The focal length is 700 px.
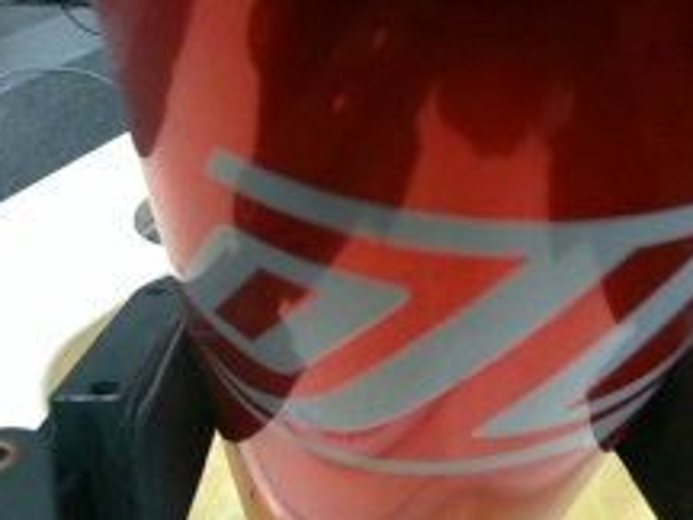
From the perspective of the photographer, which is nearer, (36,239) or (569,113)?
(569,113)

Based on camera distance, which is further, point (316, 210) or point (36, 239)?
point (36, 239)

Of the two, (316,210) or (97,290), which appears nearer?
(316,210)

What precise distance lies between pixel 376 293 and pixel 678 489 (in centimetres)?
5.5

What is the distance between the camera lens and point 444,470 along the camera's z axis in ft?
0.219

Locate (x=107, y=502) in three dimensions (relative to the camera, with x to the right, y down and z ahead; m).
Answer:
(-0.025, 0.025, 0.072)

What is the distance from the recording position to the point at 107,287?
37.5 cm

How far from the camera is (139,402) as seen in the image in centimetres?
7.3

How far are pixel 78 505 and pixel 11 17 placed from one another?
204.5cm

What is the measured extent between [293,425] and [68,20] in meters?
2.000

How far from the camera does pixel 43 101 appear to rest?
158.3cm

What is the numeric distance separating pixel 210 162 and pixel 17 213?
40.4 cm

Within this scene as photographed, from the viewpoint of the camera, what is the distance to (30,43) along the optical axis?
1738 mm

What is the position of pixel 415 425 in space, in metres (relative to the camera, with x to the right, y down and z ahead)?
(0.006, 0.015, 0.061)

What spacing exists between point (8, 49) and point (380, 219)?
6.357 feet

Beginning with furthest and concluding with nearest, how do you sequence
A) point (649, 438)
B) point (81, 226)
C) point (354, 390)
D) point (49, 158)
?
point (49, 158) > point (81, 226) > point (649, 438) > point (354, 390)

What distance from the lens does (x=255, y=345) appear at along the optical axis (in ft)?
0.202

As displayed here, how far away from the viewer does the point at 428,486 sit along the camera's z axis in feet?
0.227

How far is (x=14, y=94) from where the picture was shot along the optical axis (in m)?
1.595

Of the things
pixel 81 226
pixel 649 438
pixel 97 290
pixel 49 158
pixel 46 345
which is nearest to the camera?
pixel 649 438

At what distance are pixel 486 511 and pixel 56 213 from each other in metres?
0.387

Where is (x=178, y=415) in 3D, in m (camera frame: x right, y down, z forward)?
(-0.020, 0.018, 0.082)

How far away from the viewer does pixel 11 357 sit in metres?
0.341
